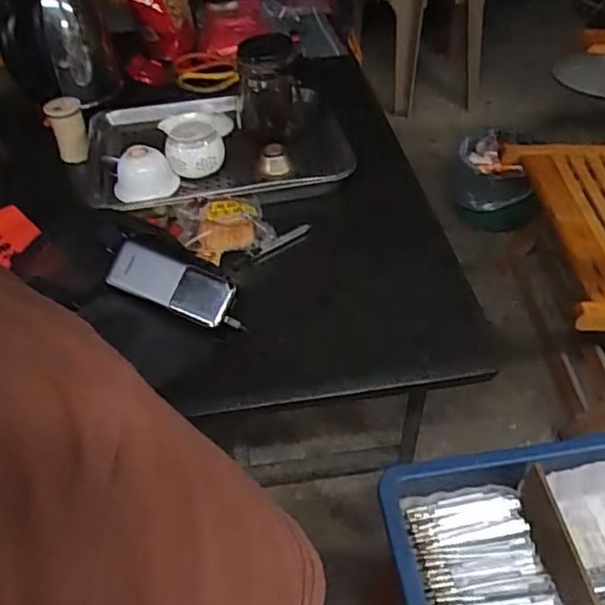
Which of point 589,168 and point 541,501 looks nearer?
point 541,501

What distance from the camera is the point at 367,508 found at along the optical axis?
1.039 metres

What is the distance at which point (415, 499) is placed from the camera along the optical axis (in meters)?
0.523

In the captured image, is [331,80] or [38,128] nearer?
[331,80]

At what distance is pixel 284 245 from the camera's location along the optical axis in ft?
2.453

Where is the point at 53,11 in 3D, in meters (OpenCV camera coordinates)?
(-0.338, -0.396, 0.849)

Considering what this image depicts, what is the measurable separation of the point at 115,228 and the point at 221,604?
500mm

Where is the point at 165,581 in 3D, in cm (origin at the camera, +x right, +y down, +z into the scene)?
(-4.4, 8.9, 20.0)

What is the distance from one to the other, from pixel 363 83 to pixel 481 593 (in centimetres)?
75.4

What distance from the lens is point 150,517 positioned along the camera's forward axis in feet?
0.636

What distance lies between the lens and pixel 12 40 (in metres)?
0.838

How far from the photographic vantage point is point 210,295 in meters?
0.609

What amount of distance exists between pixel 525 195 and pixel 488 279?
197mm

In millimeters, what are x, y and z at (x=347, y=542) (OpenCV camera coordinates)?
(73, 393, 1019)

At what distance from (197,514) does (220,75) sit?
0.893 meters

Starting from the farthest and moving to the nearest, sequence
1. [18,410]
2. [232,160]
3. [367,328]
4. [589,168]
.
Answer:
[589,168] → [232,160] → [367,328] → [18,410]

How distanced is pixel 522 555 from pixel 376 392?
200 millimetres

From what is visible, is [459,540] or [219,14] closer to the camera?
[459,540]

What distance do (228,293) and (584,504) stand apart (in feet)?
1.235

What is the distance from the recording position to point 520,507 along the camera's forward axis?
1.671ft

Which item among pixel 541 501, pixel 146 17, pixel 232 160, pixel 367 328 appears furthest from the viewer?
pixel 146 17

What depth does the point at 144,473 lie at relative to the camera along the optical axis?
0.193 metres

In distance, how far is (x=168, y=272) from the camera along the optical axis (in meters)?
0.621
